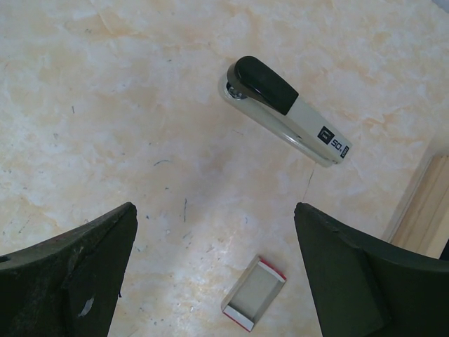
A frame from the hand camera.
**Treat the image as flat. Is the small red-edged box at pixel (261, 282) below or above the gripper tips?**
Below.

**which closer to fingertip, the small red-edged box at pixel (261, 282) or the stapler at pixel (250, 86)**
The stapler.

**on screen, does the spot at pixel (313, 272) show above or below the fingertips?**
Below.

